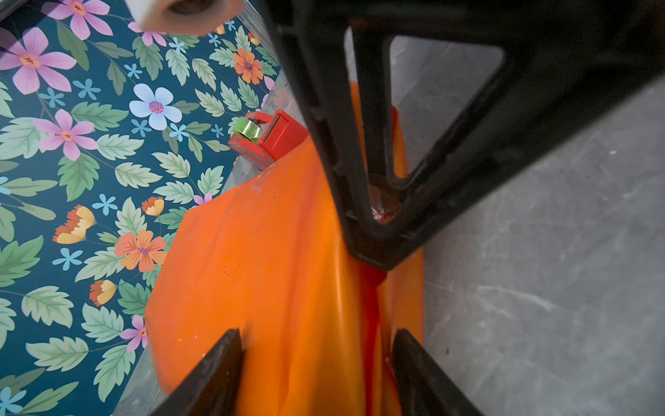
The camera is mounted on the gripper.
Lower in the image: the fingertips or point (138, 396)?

point (138, 396)

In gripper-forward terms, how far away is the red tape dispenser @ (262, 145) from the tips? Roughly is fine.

approx. 196 mm

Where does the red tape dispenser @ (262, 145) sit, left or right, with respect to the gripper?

left

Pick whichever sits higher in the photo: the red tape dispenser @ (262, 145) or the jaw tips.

the red tape dispenser @ (262, 145)

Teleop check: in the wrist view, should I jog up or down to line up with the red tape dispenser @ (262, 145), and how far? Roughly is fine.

34 mm up

